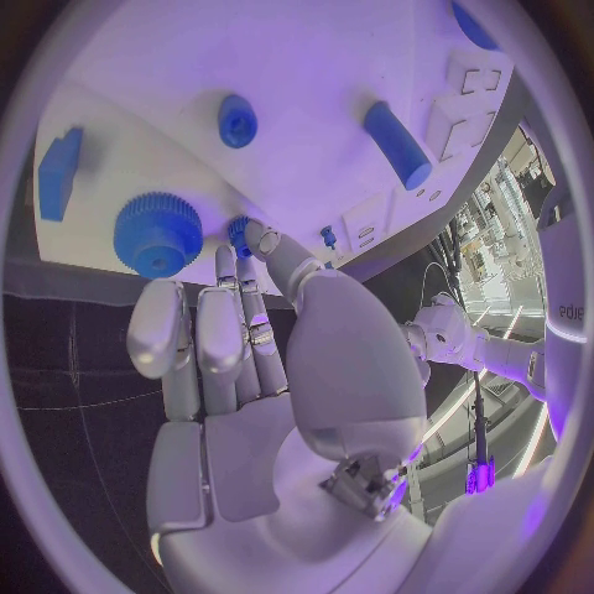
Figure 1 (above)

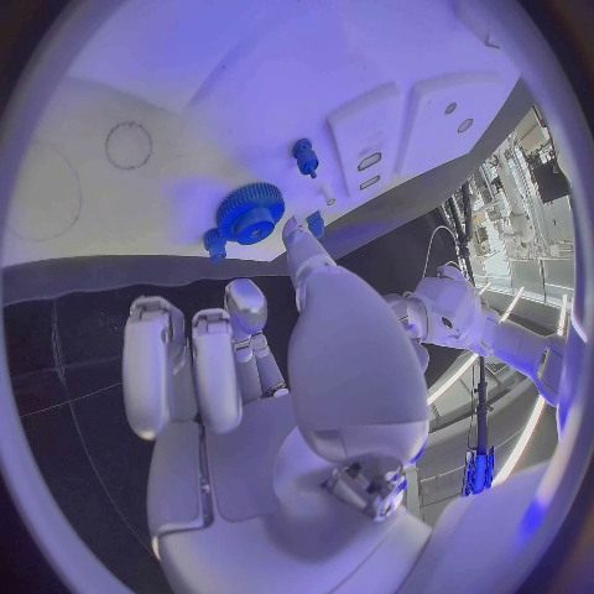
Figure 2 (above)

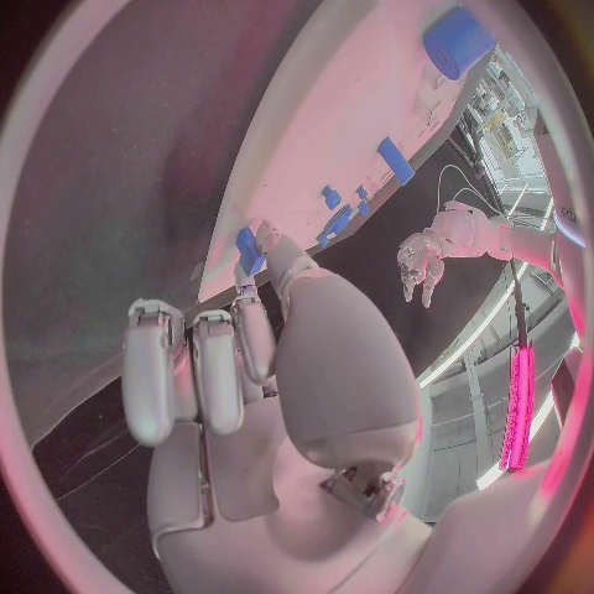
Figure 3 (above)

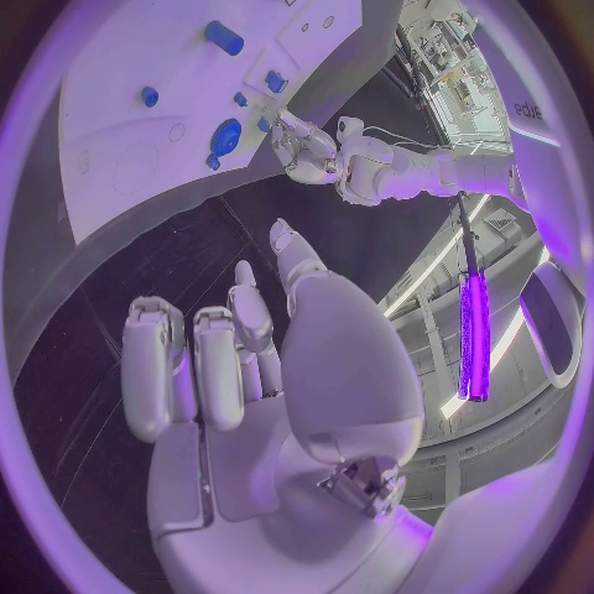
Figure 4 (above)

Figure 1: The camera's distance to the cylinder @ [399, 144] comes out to 5.4 cm.
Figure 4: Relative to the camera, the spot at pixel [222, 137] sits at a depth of 20.7 cm.
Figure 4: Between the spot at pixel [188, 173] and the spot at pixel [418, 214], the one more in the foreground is the spot at pixel [188, 173].
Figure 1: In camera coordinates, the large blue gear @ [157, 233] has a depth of 7.4 cm.
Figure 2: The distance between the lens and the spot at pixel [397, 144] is 11.0 cm.
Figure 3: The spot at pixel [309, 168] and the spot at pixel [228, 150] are 5.0 cm apart.
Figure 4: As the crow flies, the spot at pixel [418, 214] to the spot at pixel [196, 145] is 142.2 cm.
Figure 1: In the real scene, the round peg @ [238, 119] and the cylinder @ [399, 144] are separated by 6.8 cm, point to point.
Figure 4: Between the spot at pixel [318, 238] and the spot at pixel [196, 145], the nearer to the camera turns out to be the spot at pixel [196, 145].
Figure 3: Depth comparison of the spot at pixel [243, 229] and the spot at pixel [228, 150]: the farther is the spot at pixel [243, 229].
